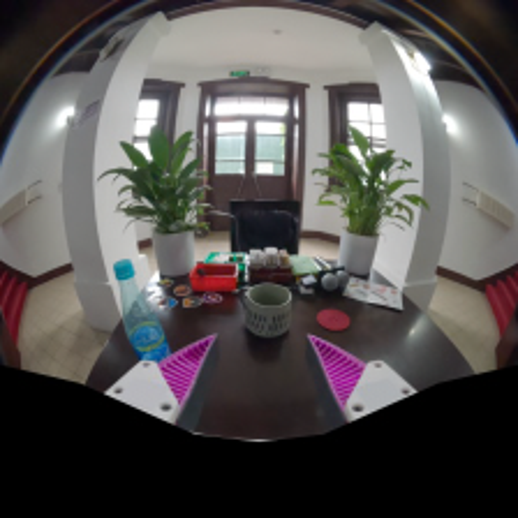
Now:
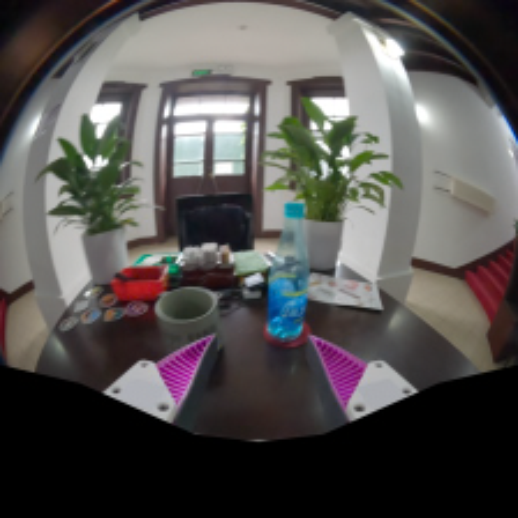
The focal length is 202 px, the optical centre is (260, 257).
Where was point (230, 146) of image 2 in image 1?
[270, 147]
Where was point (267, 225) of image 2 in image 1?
[305, 225]
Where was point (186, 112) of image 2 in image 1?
[226, 111]
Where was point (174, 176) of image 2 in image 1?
[216, 174]
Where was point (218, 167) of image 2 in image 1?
[259, 167]
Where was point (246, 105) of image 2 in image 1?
[285, 107]
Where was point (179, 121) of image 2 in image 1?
[219, 120]
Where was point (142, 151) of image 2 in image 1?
hidden
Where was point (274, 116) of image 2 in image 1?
[313, 120]
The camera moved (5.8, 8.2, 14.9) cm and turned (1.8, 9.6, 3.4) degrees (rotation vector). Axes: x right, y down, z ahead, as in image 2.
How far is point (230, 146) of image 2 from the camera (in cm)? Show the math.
Match in image 1: (270, 147)
Lens distortion: too large to triangulate
Depth: about 317.4 cm
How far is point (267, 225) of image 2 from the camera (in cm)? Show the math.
Match in image 1: (305, 225)
Lens distortion: small
Corrected for the turn = (305, 225) rotated by (-1.8, -9.6, -3.4) degrees = (269, 231)
Disparity in y = 231 - 225 = 6 px, too small to triangulate
Depth: about 350.1 cm
